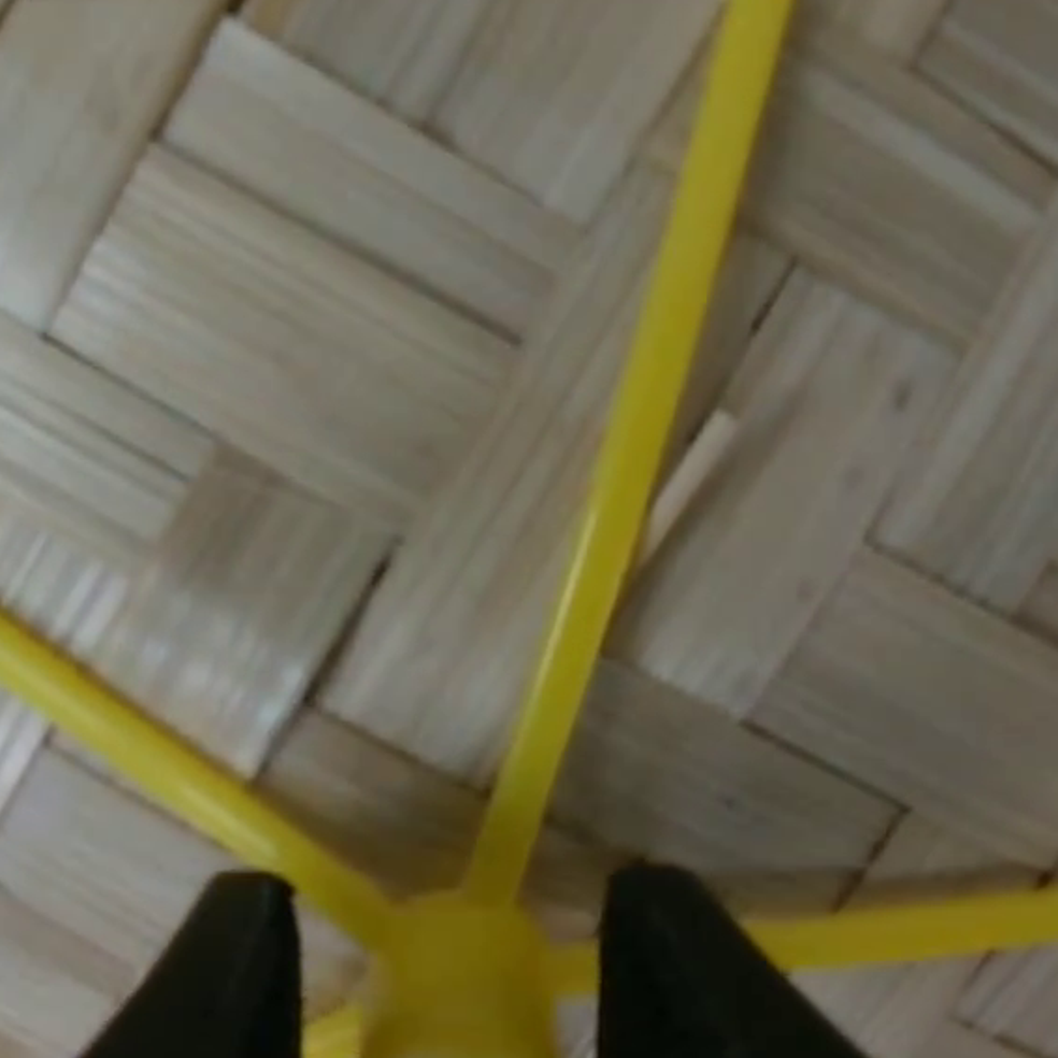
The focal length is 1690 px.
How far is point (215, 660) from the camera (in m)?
0.128
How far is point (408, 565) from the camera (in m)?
0.125
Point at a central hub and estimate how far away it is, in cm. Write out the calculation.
Location: (460, 1010)
Opposite edges: (365, 1025), (552, 1025)
Apparent size = 552 - 365 = 187 px
Real size ≈ 1.4 cm
Distance = focal length · real size / apparent size = 1690 · 1.4 / 187 = 12.7 cm
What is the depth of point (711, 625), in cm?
12.8
